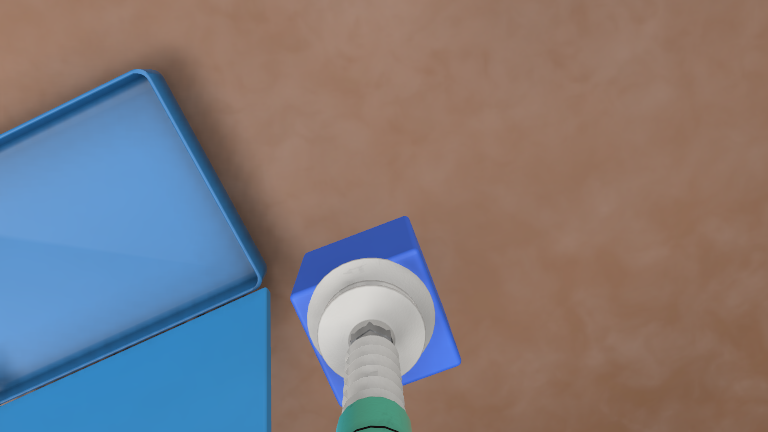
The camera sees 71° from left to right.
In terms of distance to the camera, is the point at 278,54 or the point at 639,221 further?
the point at 639,221

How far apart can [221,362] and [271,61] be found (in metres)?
0.219

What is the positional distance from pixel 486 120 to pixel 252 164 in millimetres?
185

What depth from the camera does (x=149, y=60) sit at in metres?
0.397

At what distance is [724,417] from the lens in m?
0.494

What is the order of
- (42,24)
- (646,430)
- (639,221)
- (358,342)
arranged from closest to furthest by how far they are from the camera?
(358,342)
(42,24)
(639,221)
(646,430)

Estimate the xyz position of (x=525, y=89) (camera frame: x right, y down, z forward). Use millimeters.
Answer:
(109, -97, 413)

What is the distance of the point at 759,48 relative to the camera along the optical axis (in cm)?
41.2

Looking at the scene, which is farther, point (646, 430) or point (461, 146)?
point (646, 430)

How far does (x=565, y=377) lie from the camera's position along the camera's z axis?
1.565 ft

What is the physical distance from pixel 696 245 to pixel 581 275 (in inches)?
3.89

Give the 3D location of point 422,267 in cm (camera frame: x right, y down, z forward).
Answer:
(1.3, 1.8, 18.4)

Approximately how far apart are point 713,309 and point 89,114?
534 millimetres

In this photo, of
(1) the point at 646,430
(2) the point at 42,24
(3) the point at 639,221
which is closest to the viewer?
(2) the point at 42,24

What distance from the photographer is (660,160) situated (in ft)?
1.414

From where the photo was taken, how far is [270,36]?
39.6 centimetres

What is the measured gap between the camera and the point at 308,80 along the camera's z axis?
0.405 meters

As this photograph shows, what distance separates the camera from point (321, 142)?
41.7 centimetres

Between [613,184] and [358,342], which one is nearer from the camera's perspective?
[358,342]

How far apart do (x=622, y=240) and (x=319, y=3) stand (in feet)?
1.006

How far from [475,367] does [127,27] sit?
1.273 ft

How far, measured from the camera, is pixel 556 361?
1.551ft

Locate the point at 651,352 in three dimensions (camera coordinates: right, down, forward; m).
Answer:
(0.236, 0.121, 0.474)
